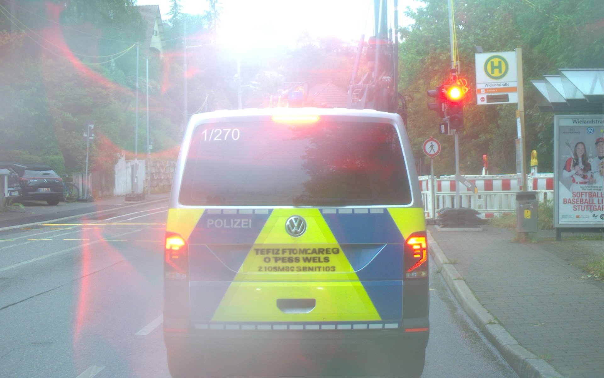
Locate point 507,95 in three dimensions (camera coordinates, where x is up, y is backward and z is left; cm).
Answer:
(158, -1907, -367)

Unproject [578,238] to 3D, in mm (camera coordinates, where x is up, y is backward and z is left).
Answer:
(-970, -19617, -5072)

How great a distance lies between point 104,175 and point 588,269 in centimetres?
3100

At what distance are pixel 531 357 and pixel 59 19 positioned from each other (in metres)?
43.3

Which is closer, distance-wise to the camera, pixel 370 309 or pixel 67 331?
pixel 370 309

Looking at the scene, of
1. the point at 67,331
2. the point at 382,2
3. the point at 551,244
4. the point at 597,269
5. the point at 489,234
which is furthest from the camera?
the point at 382,2

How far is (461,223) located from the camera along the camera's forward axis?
22.1m

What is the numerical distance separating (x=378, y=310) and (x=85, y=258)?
11239 millimetres

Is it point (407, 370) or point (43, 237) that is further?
point (43, 237)

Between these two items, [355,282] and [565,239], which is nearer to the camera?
[355,282]

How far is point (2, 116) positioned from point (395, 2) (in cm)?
3327

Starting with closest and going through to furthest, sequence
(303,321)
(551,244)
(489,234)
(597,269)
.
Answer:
(303,321) → (597,269) → (551,244) → (489,234)

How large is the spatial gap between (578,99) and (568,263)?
244 centimetres

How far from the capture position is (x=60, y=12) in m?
48.7

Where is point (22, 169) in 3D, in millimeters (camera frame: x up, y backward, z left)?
(488, -35060, 9034)

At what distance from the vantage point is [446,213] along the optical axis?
22.6 metres

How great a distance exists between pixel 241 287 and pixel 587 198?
1318 cm

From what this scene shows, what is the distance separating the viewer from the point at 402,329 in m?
7.00

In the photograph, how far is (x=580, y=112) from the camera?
1895cm

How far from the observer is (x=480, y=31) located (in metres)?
33.5

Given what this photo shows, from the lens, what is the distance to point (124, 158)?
148ft

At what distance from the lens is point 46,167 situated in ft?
121

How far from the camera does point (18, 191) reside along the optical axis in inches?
1277
